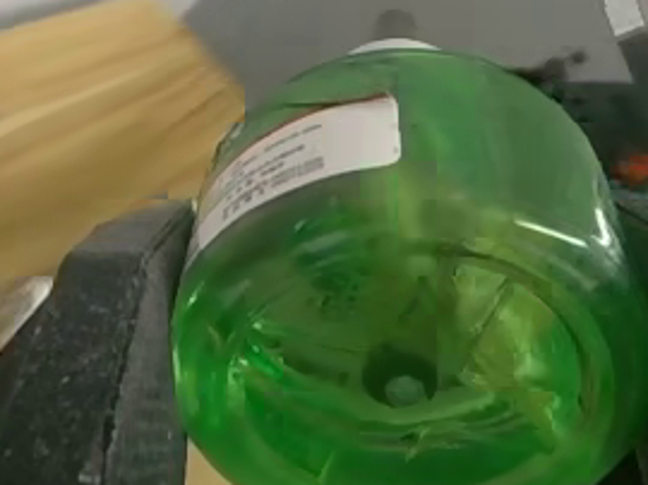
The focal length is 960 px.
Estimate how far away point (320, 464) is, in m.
0.089
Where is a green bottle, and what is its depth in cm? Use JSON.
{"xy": [414, 346], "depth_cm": 8.3}
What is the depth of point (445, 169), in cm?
8.1
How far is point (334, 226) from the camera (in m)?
0.078
